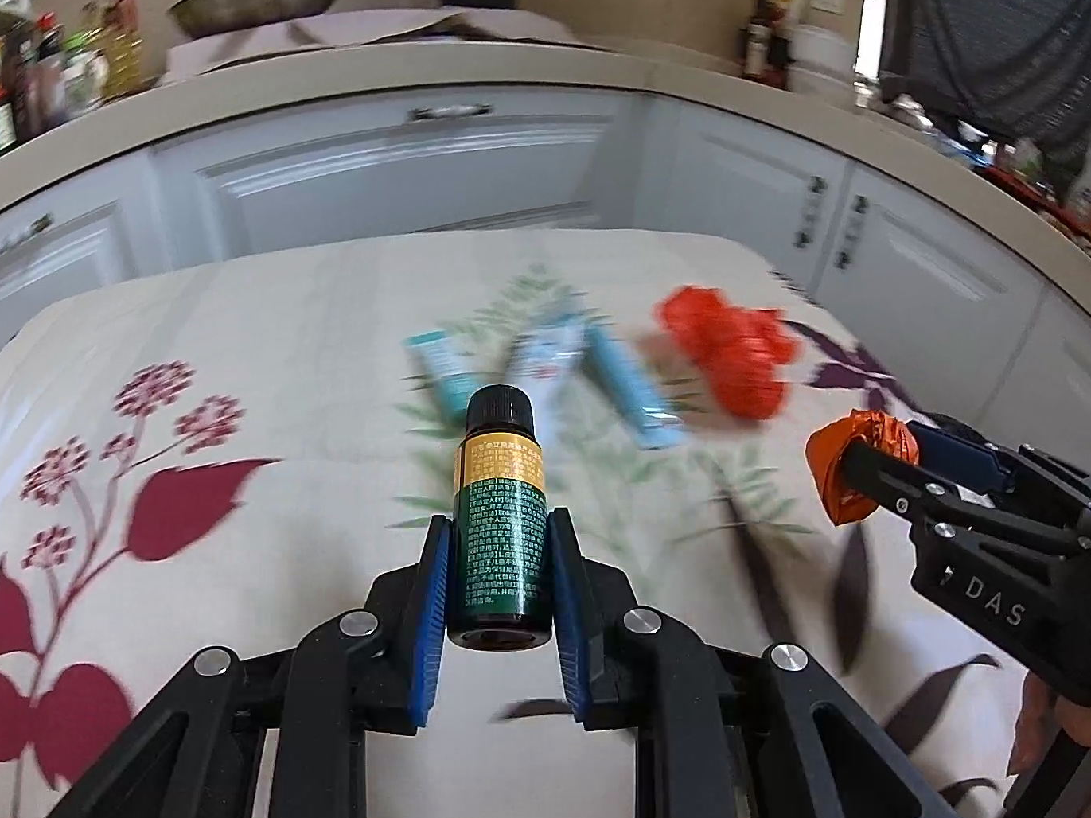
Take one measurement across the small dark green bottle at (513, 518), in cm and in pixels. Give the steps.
Actual span ≈ 2.1 cm
Opposite edges: (454, 518), (546, 518)
Apparent span = 546 − 454 = 92 px
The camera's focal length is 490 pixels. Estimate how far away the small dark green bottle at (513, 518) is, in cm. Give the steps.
Depth = focal length × actual span / apparent span = 490 × 2.1 / 92 = 11.2 cm
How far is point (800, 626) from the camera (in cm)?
15.3
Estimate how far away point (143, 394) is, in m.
0.24
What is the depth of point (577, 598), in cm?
8.6
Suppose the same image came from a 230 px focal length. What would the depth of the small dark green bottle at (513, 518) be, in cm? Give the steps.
Depth = focal length × actual span / apparent span = 230 × 2.1 / 92 = 5.2 cm
